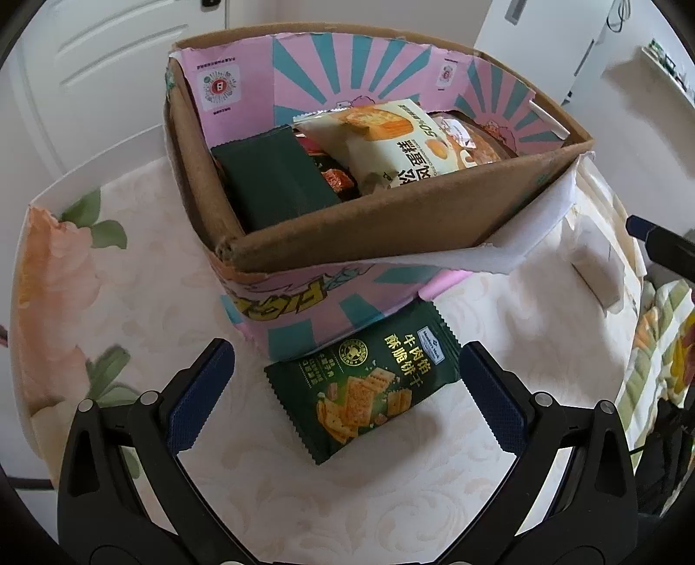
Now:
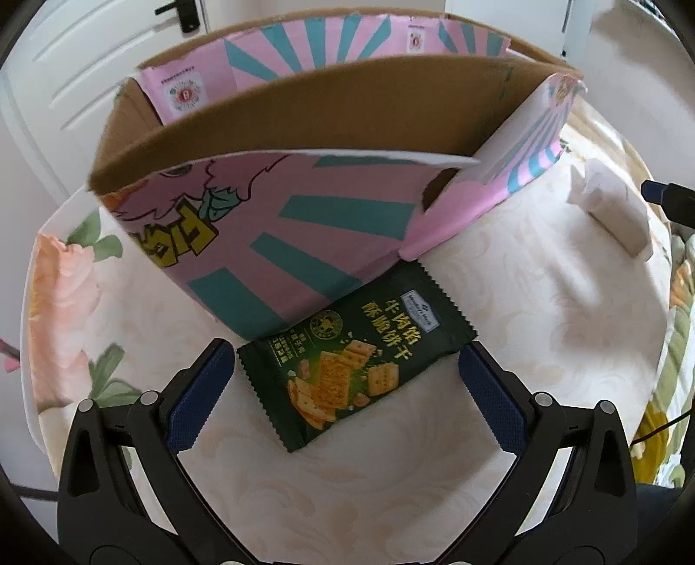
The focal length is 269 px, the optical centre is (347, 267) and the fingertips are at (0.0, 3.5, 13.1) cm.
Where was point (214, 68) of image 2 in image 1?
[255, 64]
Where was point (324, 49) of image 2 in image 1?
[363, 69]
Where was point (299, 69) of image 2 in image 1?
[336, 84]
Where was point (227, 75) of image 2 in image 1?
[267, 75]
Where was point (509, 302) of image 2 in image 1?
[498, 340]
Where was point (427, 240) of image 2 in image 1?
[441, 284]
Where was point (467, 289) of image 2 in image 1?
[467, 327]
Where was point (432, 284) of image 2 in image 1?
[442, 322]
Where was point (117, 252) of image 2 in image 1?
[121, 242]
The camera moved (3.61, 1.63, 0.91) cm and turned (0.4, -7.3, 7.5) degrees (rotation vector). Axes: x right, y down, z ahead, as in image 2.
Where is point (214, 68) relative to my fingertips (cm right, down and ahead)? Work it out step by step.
In image 1: (255, 64)
Lens distortion: too large to triangulate
Estimated depth ≈ 14.1 cm
Right of the camera ≈ -9.9 cm
Down from the camera ≈ -15.0 cm
From the fingertips = (right, down, depth) - fingertips = (-9.9, -15.0, 14.1) - (0.0, 3.5, 13.1) = (-9.9, -18.5, 1.0) cm
If I closed now, would that point be between the fingertips? no
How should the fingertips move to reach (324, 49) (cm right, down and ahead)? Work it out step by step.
In image 1: (363, 69)
Lens distortion: too large to triangulate
Estimated depth ≈ 17.6 cm
Right of the camera ≈ -2.0 cm
Down from the camera ≈ -19.0 cm
From the fingertips = (right, down, depth) - fingertips = (-2.0, -19.0, 17.6) - (0.0, 3.5, 13.1) = (-2.0, -22.5, 4.5) cm
If I closed now, would that point be between the fingertips? no
